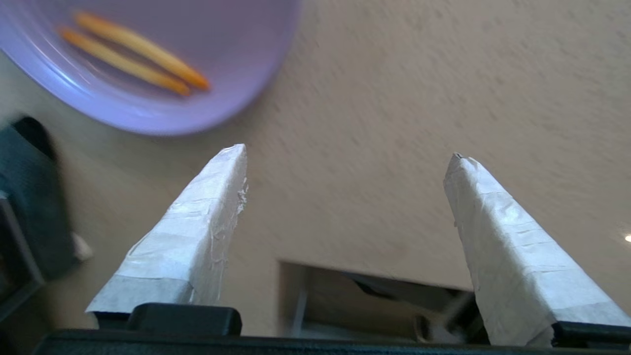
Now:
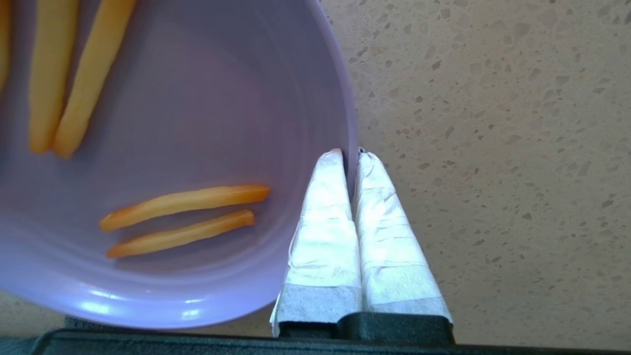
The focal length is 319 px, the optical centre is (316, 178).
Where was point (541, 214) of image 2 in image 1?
[362, 144]
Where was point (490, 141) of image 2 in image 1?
[338, 82]
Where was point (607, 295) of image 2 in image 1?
[393, 215]
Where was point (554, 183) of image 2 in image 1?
[371, 123]
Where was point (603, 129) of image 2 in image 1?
[400, 94]
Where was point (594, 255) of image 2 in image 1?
[389, 183]
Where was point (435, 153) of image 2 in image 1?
[304, 80]
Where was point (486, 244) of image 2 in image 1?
[327, 157]
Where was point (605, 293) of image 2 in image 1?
[392, 213]
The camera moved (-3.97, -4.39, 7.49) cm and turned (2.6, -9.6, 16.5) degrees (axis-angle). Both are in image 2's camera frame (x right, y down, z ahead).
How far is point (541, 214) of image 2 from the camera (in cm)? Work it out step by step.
Same point in image 1: (362, 144)
Lens distortion: small
With the camera's turn undone = (362, 144) rotated by (-2.6, 9.6, -16.5) degrees = (407, 138)
Shift in x = 407 − 541 = -134 px
Pixels from centre = 407 − 316 = 91 px
Depth = (focal length × move right − pixels from centre × move ahead) ÷ shift = (319 × (-3.97) − 91 × 7.49) ÷ (-134) = (-1266.43 − 681.59) ÷ (-134) = -1948.02 ÷ (-134) = 14.5 cm
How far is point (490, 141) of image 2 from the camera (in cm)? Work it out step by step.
Same point in image 1: (338, 82)
Lens distortion: small
With the camera's turn undone = (338, 82) rotated by (-2.6, 9.6, -16.5) degrees = (365, 86)
Shift in x = 365 − 490 = -125 px
Pixels from centre = 365 − 316 = 49 px
Depth = (focal length × move right − pixels from centre × move ahead) ÷ shift = (319 × (-3.97) − 49 × 7.49) ÷ (-125) = (-1266.43 − 367.01) ÷ (-125) = -1633.44 ÷ (-125) = 13.1 cm
